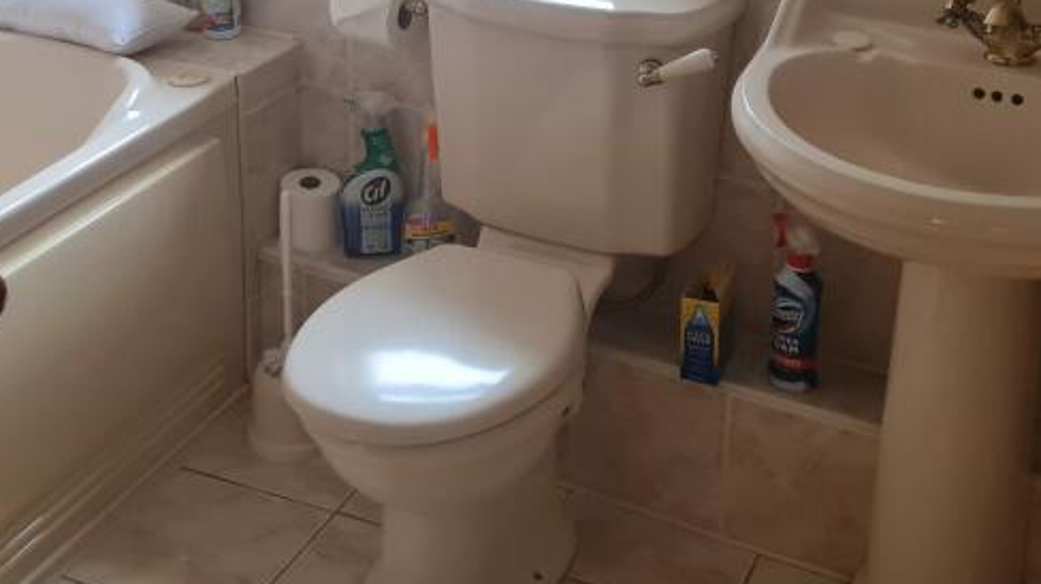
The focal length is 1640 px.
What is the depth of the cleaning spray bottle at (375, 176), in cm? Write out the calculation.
Endpoints: (372, 92), (371, 259)
Real span ≈ 26.3 cm
Apparent span = √((372 − 371)² + (259 − 92)²) = 167 px
Depth = focal length × real span / apparent span = 1640 × 26.3 / 167 = 258.3 cm
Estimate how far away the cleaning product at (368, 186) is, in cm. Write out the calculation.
Endpoints: (372, 93), (371, 259)
Real span ≈ 26.1 cm
Apparent span = √((372 − 371)² + (259 − 93)²) = 166 px
Depth = focal length × real span / apparent span = 1640 × 26.1 / 166 = 257.9 cm
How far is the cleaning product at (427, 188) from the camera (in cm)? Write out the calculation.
Endpoints: (431, 119), (431, 248)
Real span ≈ 20.6 cm
Apparent span = 248 − 119 = 129 px
Depth = focal length × real span / apparent span = 1640 × 20.6 / 129 = 261.9 cm
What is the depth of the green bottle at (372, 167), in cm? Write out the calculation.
Endpoints: (371, 92), (371, 259)
Real span ≈ 26.3 cm
Apparent span = 259 − 92 = 167 px
Depth = focal length × real span / apparent span = 1640 × 26.3 / 167 = 258.3 cm
